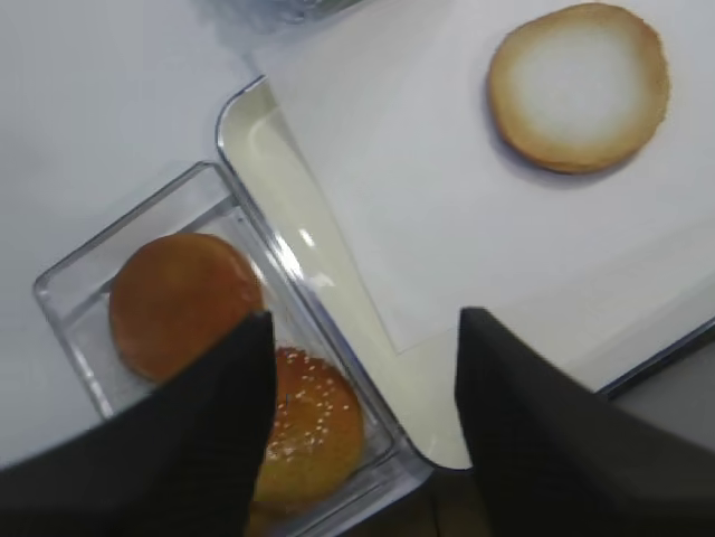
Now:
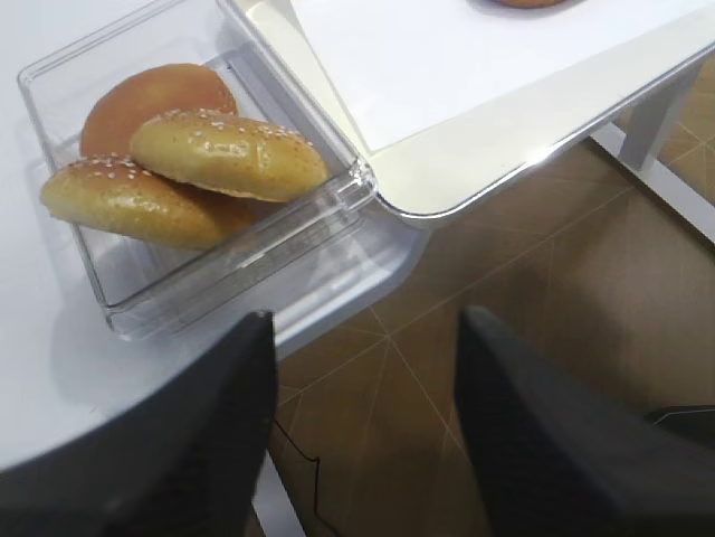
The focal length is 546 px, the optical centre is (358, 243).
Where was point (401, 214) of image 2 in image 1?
[428, 460]
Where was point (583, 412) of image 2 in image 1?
on the gripper
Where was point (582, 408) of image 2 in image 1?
on the gripper
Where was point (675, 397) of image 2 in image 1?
hidden
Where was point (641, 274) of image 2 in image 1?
hidden
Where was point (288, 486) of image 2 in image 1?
hidden
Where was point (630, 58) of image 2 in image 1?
[666, 260]
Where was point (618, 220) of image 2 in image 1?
hidden
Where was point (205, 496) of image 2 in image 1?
on the gripper
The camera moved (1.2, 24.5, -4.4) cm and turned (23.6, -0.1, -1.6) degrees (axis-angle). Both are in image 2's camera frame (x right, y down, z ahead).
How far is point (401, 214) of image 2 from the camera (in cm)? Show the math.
Match in image 1: (428, 460)
Lens distortion: small
Corrected for the turn = (428, 460) rotated by (-23.6, 0.1, 1.6) degrees = (440, 797)
Parallax in y = 797 − 214 = 583 px
Pixels from centre = 797 − 243 = 554 px
Depth = (focal length × move down − pixels from centre × move ahead) / parallax = (546 × 24.5 − 554 × (-4.4)) / 583 = (13377 − (-2437.6)) / 583 = 15814.6 / 583 = 27.1 cm
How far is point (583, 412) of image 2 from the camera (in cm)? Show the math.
Match in image 1: it moves with the camera, so can't triangulate
Depth by eye ≈ 7.6 cm
